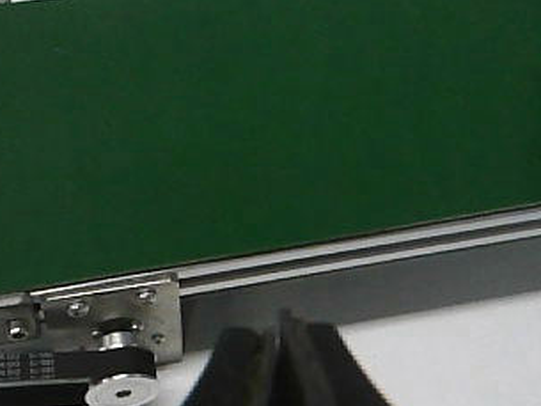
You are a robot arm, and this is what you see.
Q1. At what distance from the camera does pixel x=243, y=146 appear? Answer in cm. Number only.
A1. 34.7

Q2. From this vantage point, how far off is pixel x=183, y=392? Answer in cm. Number only.
A2. 36.5

Q3. Between pixel x=94, y=325 and pixel x=309, y=357, which is nearer the lens?
A3. pixel x=309, y=357

